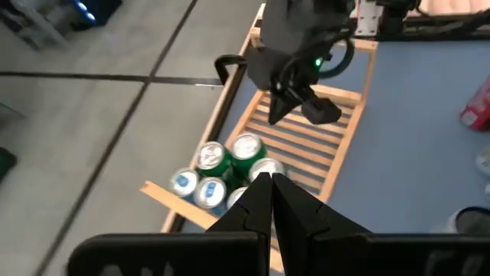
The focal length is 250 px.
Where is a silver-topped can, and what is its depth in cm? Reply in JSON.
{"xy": [184, 179], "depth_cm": 40.7}
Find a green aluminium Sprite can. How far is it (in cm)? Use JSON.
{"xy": [215, 167], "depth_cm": 42.6}
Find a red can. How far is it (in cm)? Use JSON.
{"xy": [475, 114], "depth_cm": 44.7}
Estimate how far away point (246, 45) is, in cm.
75.8
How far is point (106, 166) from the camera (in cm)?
187.3
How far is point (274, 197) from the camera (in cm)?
9.0
